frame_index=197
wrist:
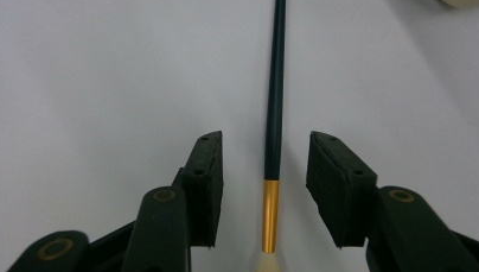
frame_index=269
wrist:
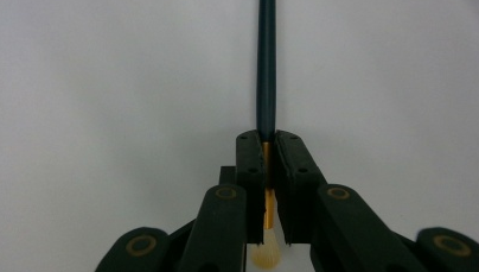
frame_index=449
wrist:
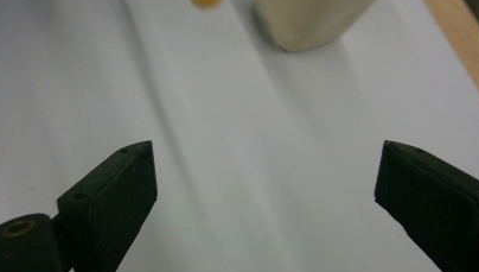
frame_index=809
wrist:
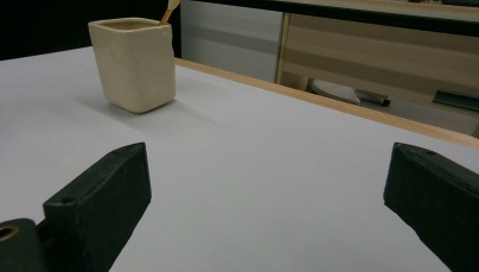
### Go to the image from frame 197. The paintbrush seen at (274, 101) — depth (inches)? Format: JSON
{"result_in": 5.2}

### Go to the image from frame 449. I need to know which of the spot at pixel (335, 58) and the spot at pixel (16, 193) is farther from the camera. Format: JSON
{"result": "spot at pixel (335, 58)"}

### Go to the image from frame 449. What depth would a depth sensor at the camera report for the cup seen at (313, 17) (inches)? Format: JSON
{"result_in": 7.6}

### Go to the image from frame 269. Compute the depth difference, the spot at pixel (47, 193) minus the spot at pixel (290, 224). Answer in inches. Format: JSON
{"result_in": 1.6}

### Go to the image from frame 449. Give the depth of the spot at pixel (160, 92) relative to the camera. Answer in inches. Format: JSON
{"result_in": 8.5}

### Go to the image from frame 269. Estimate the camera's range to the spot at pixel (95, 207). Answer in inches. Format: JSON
{"result_in": 4.5}

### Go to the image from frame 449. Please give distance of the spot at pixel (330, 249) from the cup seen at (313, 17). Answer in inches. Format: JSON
{"result_in": 7.3}

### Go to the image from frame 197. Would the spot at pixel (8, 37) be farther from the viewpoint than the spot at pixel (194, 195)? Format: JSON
{"result": true}

